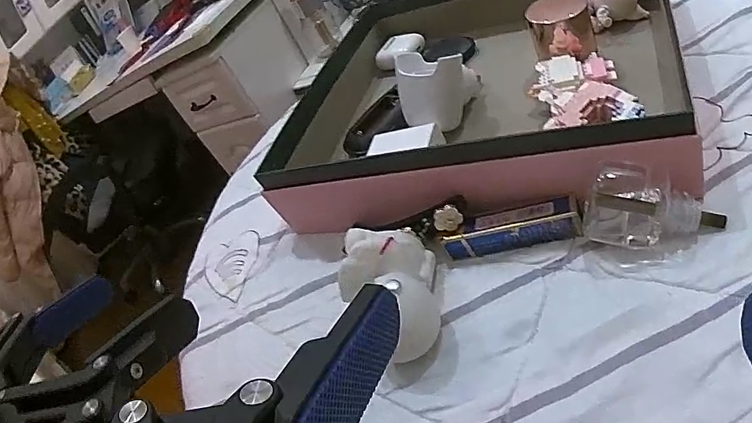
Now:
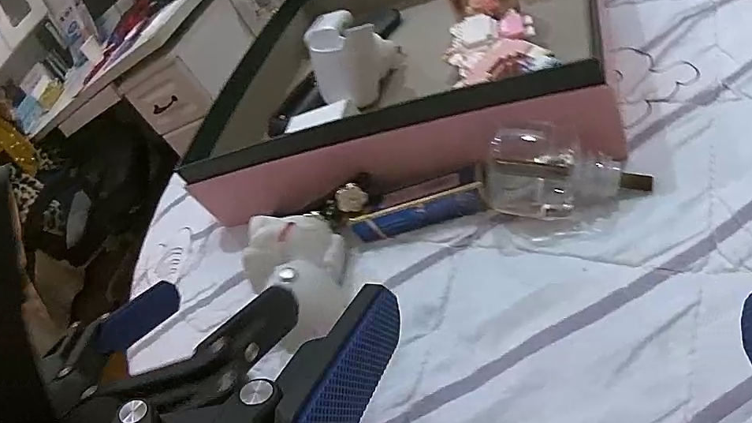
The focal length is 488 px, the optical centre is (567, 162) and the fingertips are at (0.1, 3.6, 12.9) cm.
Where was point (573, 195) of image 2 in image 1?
[659, 229]
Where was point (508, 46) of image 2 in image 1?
[595, 88]
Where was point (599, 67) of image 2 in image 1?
[692, 120]
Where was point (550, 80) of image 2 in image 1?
[647, 127]
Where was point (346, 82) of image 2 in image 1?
[433, 107]
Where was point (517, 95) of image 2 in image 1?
[617, 138]
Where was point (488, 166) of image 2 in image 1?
[588, 198]
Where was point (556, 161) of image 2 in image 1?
[646, 198]
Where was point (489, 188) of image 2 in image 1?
[584, 218]
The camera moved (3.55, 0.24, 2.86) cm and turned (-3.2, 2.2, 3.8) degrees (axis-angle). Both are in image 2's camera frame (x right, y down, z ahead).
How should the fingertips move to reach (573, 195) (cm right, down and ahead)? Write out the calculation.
In image 1: (659, 229)
Lens distortion: small
Without the rotation = (659, 229) rotated by (3.2, -2.2, -3.8) degrees = (643, 196)
Parallax in x = 643 - 573 = 70 px
Pixels from centre = 643 - 567 = 76 px
Depth = (focal length * move right - pixels from centre * move ahead) / parallax = (488 * 3.55 - 76 * 2.86) / 70 = (1732.4 - 217.36) / 70 = 1515.04 / 70 = 21.6 cm
Right of the camera = (x - centre x) * depth / focal length = (573 - 567) * 21.6 / 488 = 0.3 cm
Down from the camera = (y - centre y) * depth / focal length = (195 - 162) * 21.6 / 488 = 1.5 cm
Offset = (right, down, depth) - fingertips = (0.3, 1.5, 21.6) - (0.1, 3.6, 12.9) = (0.2, -2.1, 8.7) cm
Would the fingertips close on that exact spot? no
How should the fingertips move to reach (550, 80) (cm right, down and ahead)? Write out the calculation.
In image 1: (647, 127)
Lens distortion: small
Without the rotation = (647, 127) rotated by (3.2, -2.2, -3.8) degrees = (625, 95)
Parallax in x = 625 - 550 = 75 px
Pixels from centre = 625 - 567 = 58 px
Depth = (focal length * move right - pixels from centre * move ahead) / parallax = (488 * 3.55 - 58 * 2.86) / 75 = (1732.4 - 165.88) / 75 = 1566.52 / 75 = 20.9 cm
Right of the camera = (x - centre x) * depth / focal length = (550 - 567) * 20.9 / 488 = -0.7 cm
Down from the camera = (y - centre y) * depth / focal length = (80 - 162) * 20.9 / 488 = -3.5 cm
Offset = (right, down, depth) - fingertips = (-0.7, -3.5, 20.9) - (0.1, 3.6, 12.9) = (-0.8, -7.1, 8.0) cm
Would the fingertips close on that exact spot? no
